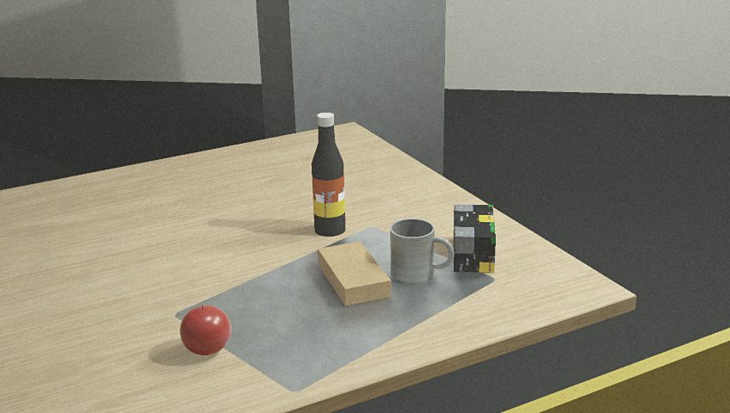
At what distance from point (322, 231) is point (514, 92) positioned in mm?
3223

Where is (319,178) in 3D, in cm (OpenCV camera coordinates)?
(-8.3, -5.1, 168.4)

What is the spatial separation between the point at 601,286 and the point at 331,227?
19.81 inches

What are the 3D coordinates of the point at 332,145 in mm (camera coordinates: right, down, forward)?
(-59, -111, 1673)

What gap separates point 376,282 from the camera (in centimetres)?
149.8

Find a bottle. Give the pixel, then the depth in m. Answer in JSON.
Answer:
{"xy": [328, 181], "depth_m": 1.682}

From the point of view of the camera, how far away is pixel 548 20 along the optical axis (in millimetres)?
4622

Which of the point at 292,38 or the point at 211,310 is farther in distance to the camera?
the point at 292,38

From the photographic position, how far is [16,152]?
4.111m

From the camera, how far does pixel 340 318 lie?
1460 mm

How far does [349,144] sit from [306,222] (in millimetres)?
431

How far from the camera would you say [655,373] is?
1068 millimetres

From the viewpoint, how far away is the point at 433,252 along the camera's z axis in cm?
156.4

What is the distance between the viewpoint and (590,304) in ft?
4.875

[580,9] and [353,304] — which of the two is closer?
[353,304]

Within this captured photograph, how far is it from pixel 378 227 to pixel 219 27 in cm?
339.3

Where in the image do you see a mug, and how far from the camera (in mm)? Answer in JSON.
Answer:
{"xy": [415, 251], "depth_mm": 1536}

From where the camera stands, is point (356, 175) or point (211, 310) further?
point (356, 175)

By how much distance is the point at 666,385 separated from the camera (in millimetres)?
1087
